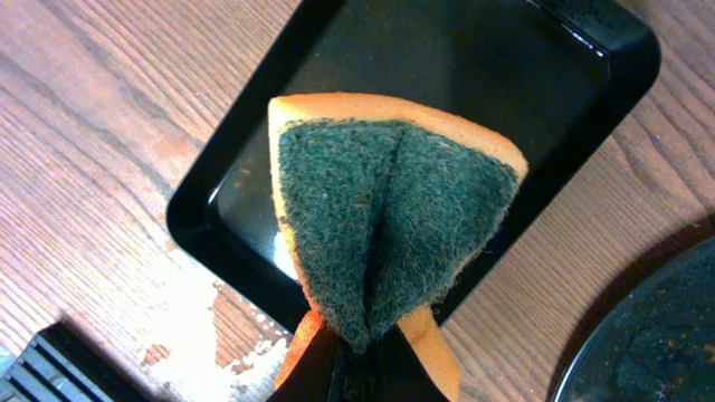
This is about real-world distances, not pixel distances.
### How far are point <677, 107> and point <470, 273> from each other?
0.172 meters

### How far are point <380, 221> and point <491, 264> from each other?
0.170 meters

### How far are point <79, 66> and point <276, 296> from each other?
0.229 meters

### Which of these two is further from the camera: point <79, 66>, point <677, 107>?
point <79, 66>

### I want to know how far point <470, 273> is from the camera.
0.237 meters

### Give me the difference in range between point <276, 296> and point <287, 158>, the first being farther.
0.193 meters

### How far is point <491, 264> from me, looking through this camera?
0.223 meters

